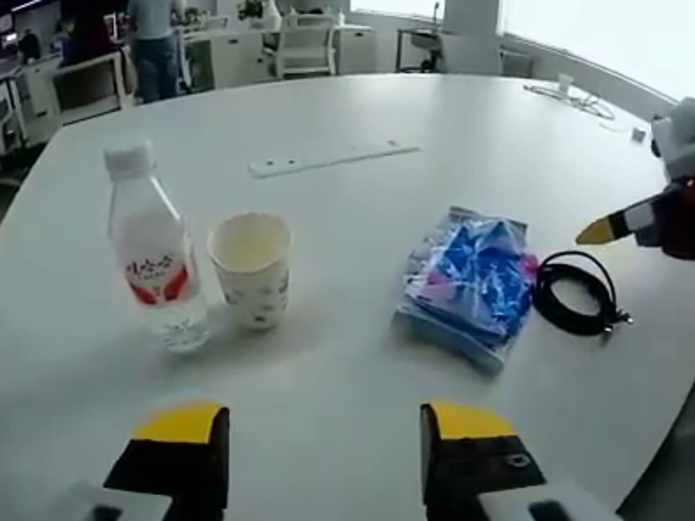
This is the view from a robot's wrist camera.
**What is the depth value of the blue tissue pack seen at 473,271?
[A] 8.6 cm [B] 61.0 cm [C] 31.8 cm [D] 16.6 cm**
[C] 31.8 cm

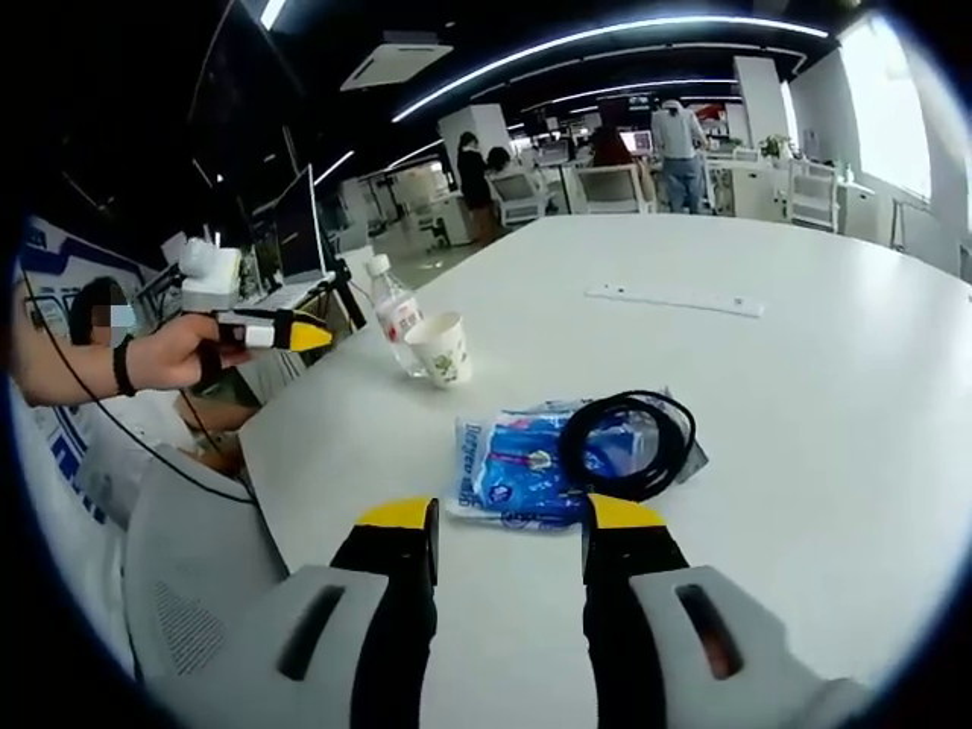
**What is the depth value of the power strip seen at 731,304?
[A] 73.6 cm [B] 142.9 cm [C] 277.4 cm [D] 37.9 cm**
[D] 37.9 cm

